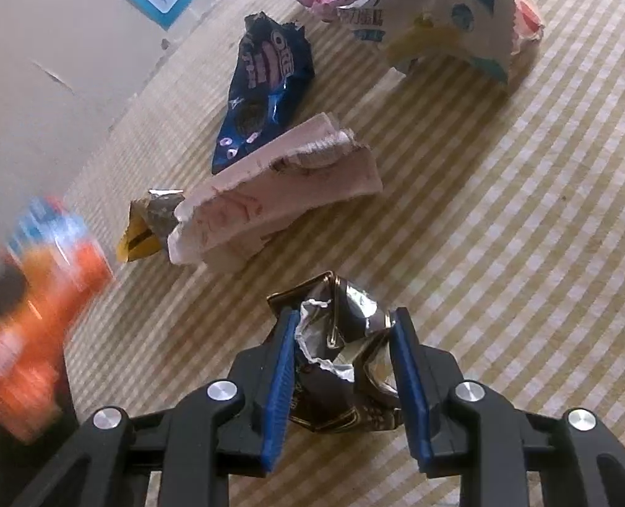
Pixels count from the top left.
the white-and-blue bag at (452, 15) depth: 12.2 cm
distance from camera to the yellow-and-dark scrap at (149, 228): 22.0 cm
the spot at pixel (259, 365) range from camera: 9.3 cm
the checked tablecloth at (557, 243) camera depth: 12.3 cm
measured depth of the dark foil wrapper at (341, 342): 11.6 cm
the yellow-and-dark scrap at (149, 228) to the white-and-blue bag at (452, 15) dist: 20.0 cm
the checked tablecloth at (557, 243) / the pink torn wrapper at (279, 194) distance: 11.6 cm
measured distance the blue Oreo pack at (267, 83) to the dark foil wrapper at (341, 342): 17.6 cm
